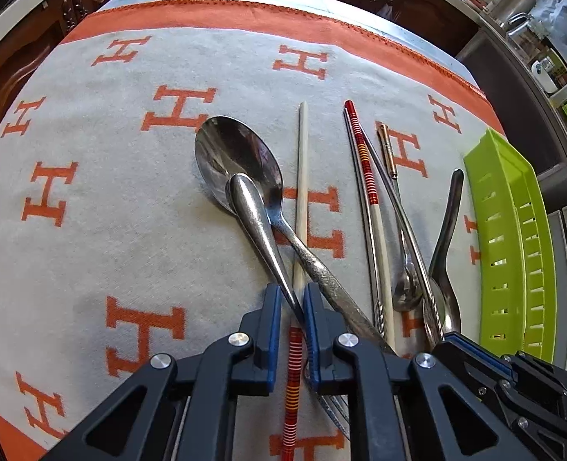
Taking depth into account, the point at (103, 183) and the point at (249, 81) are thirteen centimetres apart.
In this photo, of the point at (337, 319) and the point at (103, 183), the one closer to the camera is the point at (337, 319).
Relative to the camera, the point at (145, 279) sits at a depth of twelve centimetres.
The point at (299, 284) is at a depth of thirteen centimetres.
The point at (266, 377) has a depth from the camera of seven centimetres.
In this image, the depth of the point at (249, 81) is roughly seventeen centimetres.
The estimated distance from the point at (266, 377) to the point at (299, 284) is seven centimetres.
